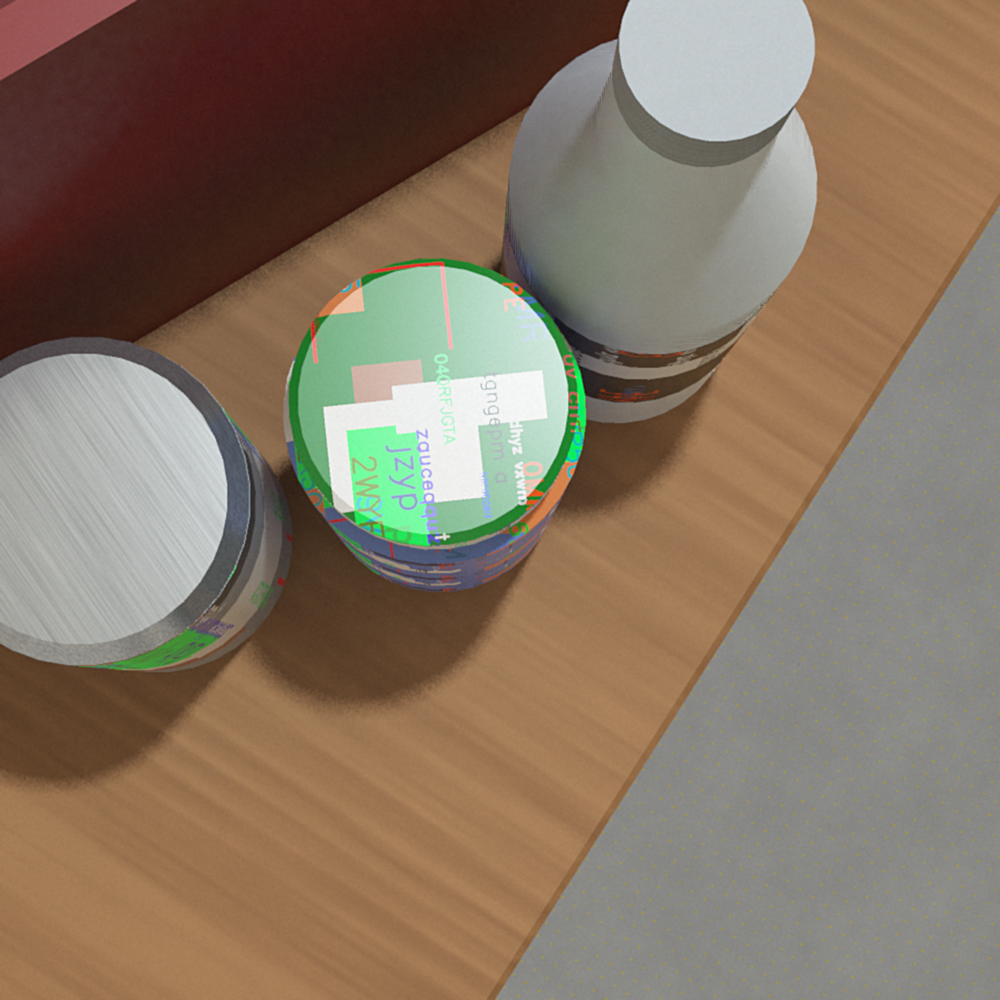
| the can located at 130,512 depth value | 45 centimeters |
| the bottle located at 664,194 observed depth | 38 centimeters |
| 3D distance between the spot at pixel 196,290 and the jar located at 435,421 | 15 centimeters |
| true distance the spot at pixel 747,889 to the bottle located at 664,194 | 104 centimeters |
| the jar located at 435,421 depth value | 43 centimeters |
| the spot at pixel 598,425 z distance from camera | 57 centimeters |
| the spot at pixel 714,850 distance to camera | 137 centimeters |
